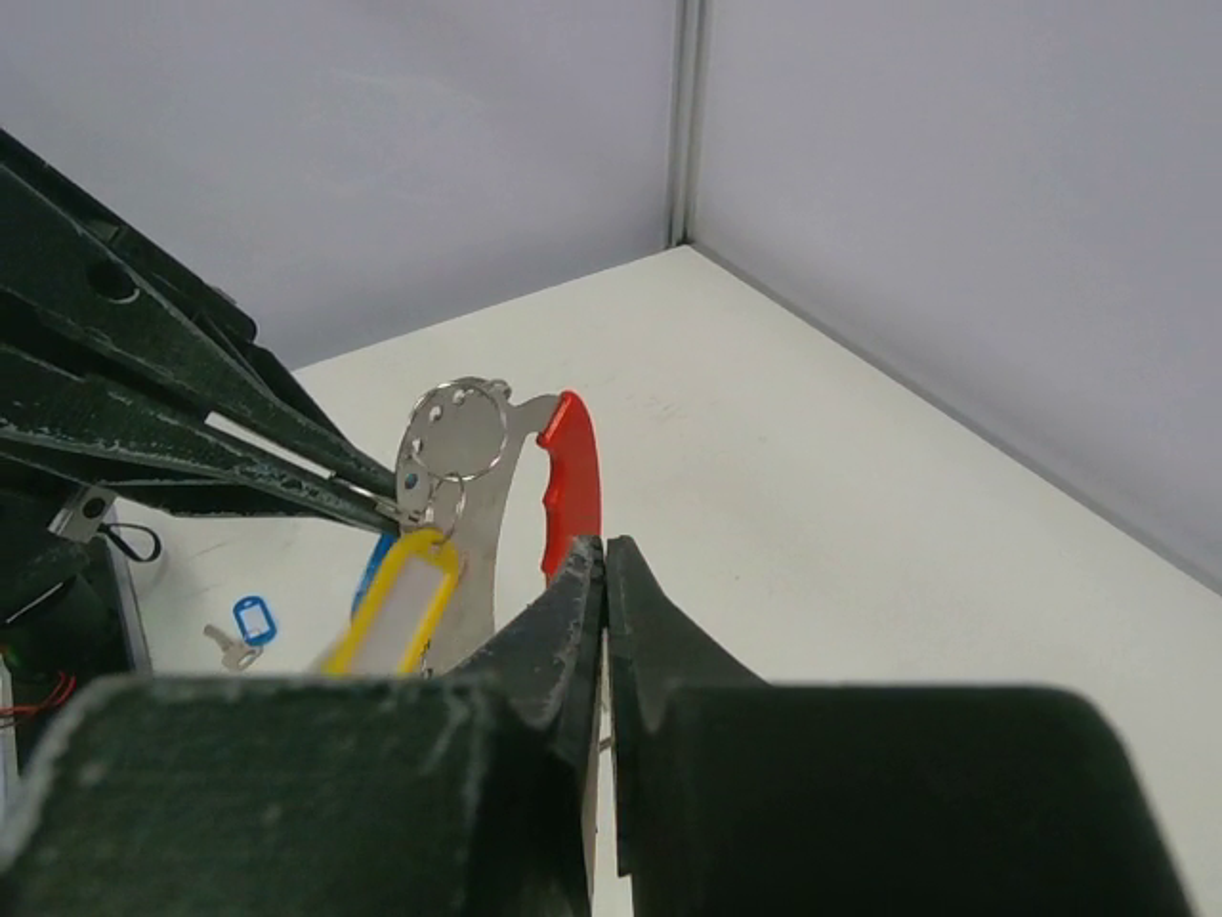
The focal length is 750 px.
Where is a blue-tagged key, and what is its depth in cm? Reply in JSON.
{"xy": [256, 625], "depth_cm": 53.8}
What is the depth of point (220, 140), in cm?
66.8
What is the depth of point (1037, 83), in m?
0.57
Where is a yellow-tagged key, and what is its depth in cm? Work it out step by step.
Position in the image: (413, 583)
Endpoints: (368, 593), (432, 631)
Apparent span = sqrt((432 - 368)^2 + (631 - 593)^2) = 74 px
Actual span ≈ 1.9 cm
Depth = focal length * actual span / apparent span = 750 * 1.9 / 74 = 19.3 cm
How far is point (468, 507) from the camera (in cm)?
18.7
